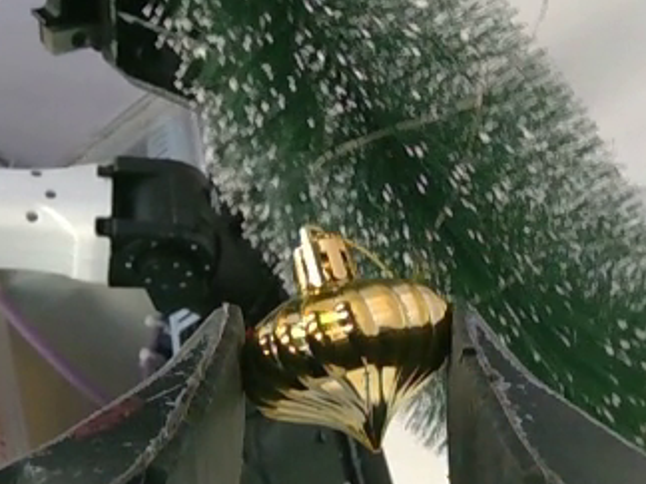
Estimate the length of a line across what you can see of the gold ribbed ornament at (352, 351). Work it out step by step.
True size: about 2.9 cm
Opposite edges: (274, 311), (421, 387)
Size in pixels = sqrt((421 - 274)^2 + (387 - 311)^2) = 165 px
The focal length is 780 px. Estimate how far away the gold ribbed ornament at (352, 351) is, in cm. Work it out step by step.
Depth = focal length * true size / size in pixels = 780 * 2.9 / 165 = 13.7 cm
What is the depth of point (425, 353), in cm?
13.4
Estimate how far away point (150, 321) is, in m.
0.663
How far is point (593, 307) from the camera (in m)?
0.244
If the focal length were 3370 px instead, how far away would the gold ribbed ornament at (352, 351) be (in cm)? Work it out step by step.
Depth = focal length * true size / size in pixels = 3370 * 2.9 / 165 = 59.2 cm
